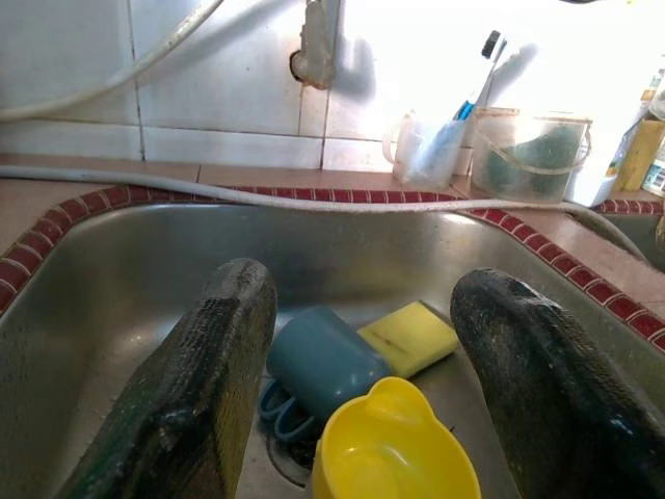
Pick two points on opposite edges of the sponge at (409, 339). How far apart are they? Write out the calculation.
Real span ≈ 7.0 cm
Edge pixels: (394, 312), (426, 367)
Span in pixels = sqrt((426 - 394)^2 + (367 - 312)^2) = 64 px
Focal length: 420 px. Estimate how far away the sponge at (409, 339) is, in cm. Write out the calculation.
Distance = focal length * real span / span in pixels = 420 * 7.0 / 64 = 45.9 cm
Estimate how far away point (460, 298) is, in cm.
10.1
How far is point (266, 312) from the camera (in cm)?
9.3
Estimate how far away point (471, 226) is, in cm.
43.4
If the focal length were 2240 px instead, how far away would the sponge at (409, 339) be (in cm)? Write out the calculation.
Distance = focal length * real span / span in pixels = 2240 * 7.0 / 64 = 245.0 cm
